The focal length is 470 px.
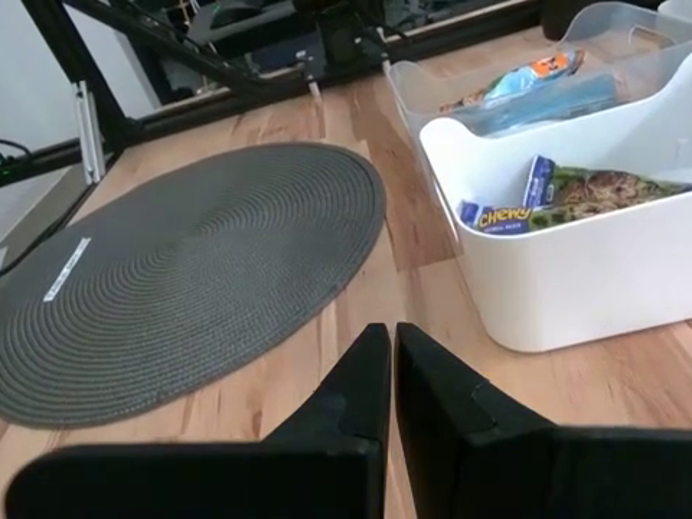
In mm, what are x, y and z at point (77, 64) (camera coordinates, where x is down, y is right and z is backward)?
(-279, -384, -661)

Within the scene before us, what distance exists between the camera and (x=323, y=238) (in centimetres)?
36.8

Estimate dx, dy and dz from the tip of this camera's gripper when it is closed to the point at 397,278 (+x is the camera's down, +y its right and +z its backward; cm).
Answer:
(-0.6, 2.4, -20.0)

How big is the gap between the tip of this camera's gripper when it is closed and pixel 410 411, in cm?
2.7

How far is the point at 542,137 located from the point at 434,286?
0.394ft

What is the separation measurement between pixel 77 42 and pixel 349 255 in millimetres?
574

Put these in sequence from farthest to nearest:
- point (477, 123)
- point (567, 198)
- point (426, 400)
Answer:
point (477, 123)
point (567, 198)
point (426, 400)

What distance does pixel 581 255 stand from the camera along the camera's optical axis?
0.623 ft

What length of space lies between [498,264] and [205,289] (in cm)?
23.3

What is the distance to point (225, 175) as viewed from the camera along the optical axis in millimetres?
527

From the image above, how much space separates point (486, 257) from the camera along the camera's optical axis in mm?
201

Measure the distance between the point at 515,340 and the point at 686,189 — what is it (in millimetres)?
148

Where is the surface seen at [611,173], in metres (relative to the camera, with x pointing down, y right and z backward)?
(-0.053, 0.165, -0.291)

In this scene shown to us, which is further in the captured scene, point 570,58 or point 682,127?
point 570,58

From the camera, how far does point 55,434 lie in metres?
0.278

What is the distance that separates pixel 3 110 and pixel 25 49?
0.397 meters

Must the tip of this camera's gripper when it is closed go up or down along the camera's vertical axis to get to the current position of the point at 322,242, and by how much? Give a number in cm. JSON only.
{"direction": "up", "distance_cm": 3.2}

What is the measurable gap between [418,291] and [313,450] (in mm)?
263

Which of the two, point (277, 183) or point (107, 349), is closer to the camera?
point (107, 349)

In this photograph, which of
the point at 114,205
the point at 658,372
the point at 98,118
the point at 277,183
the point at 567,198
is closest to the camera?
the point at 658,372

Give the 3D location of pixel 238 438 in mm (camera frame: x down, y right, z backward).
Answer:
(92, -55, -240)

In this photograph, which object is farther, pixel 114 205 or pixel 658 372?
pixel 114 205

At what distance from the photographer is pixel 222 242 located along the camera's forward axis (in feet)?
1.327

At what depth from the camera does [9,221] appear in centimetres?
252.3

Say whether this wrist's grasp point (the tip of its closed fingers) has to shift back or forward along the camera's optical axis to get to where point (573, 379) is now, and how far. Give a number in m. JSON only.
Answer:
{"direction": "forward", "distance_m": 0.108}

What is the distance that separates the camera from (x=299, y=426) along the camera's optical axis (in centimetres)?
6.1

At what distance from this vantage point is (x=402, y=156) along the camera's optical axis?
0.449 metres
